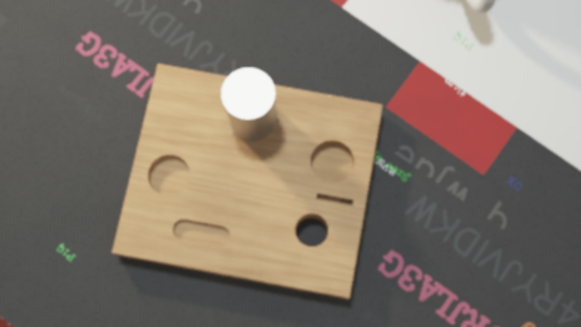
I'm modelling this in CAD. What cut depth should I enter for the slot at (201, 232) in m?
0.005 m
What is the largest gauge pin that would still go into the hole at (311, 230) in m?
0.022 m
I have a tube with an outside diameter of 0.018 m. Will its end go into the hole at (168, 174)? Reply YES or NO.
YES
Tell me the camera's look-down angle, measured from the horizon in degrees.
77 degrees
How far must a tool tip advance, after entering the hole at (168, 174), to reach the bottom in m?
0.008 m
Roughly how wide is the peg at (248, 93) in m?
0.032 m
